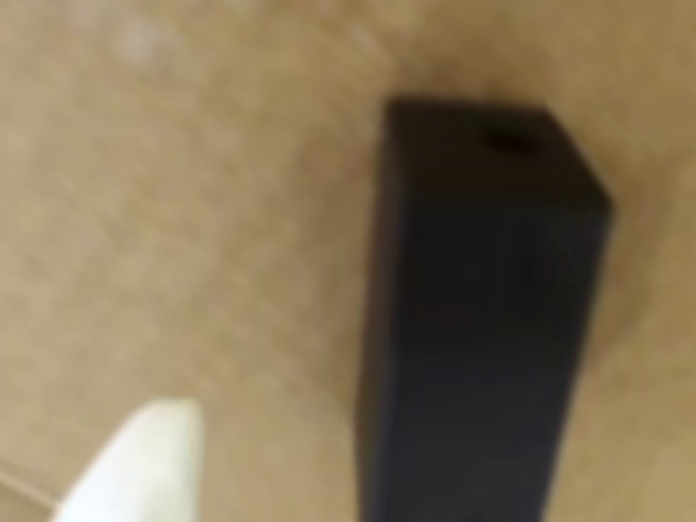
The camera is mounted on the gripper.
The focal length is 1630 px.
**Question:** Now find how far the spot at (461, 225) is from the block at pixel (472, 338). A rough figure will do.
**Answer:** 1 cm.

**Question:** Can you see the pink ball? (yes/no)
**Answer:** No.

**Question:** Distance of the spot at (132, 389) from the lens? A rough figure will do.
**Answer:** 15 cm.

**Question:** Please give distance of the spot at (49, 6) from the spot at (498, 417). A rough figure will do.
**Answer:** 5 cm.

